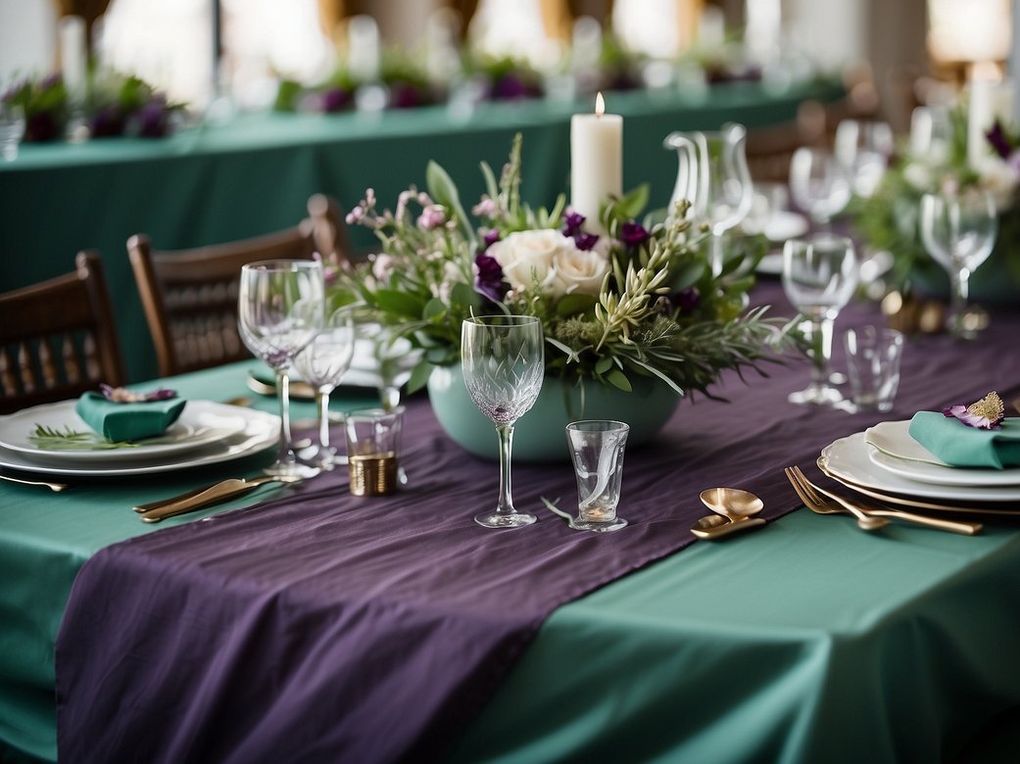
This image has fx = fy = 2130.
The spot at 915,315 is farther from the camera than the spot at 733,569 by 0.8 m.
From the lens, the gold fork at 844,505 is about 1.7 m away.
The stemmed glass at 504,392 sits 1.7 m from the camera.
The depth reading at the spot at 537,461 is 1.9 m.
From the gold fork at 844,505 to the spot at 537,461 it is 0.3 m.
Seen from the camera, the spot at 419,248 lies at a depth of 1.9 m.
